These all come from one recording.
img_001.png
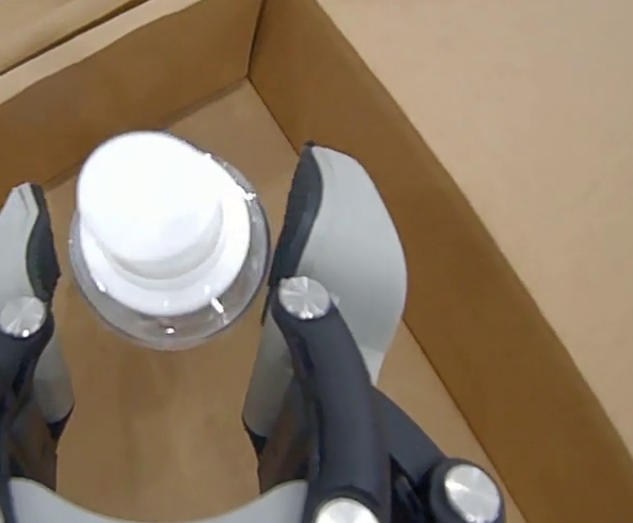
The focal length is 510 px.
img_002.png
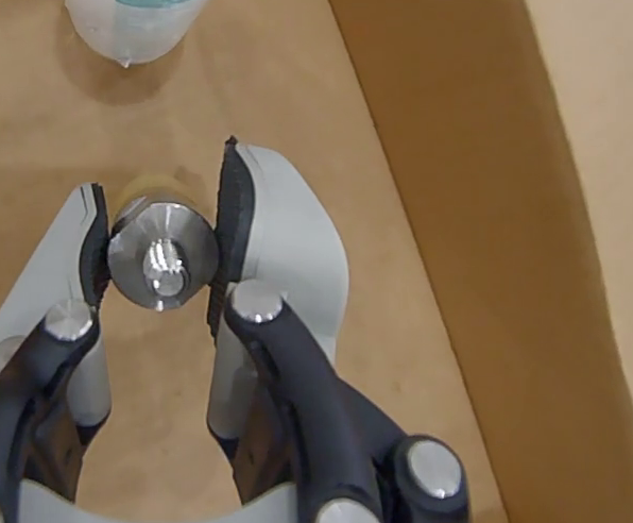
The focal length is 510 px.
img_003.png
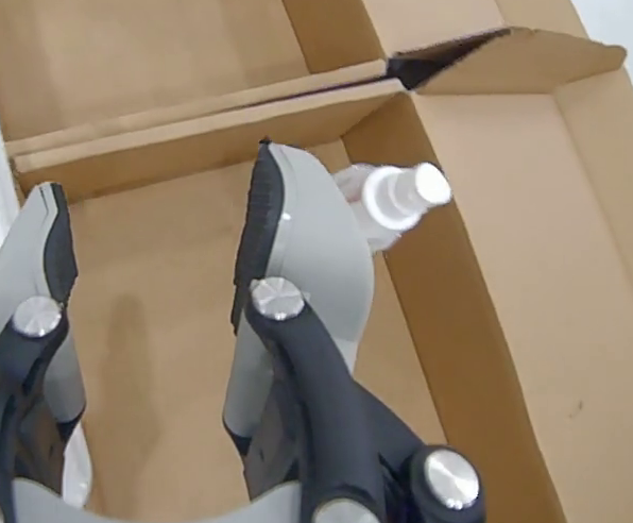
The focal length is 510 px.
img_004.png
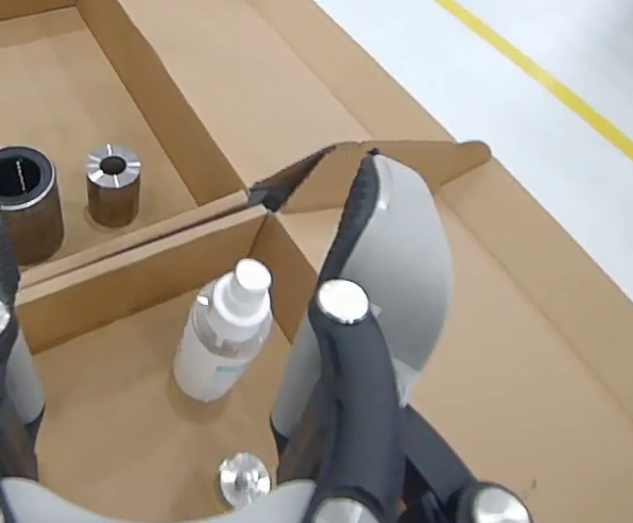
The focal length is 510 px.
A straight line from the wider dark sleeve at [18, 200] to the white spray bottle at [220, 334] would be 15 cm long.
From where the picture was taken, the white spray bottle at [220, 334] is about 24 cm away.
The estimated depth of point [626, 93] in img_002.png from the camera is 14 cm.
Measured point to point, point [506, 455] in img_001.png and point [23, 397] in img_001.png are 16 cm apart.
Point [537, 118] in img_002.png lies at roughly 13 cm from the camera.
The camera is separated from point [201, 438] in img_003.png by 29 cm.
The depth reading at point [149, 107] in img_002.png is 15 cm.
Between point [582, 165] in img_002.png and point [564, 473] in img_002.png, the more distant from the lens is point [564, 473] in img_002.png.
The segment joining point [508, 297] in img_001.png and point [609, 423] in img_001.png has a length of 3 cm.
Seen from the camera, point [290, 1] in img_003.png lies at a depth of 33 cm.
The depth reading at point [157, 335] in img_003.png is 28 cm.
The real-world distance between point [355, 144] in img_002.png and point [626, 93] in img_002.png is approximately 7 cm.
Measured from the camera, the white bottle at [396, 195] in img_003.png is 20 cm away.
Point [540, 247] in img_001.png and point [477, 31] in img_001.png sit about 7 cm from each other.
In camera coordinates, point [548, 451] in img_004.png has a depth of 34 cm.
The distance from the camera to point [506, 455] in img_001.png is 19 cm.
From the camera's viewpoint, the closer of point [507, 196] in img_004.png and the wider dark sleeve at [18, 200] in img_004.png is the wider dark sleeve at [18, 200] in img_004.png.
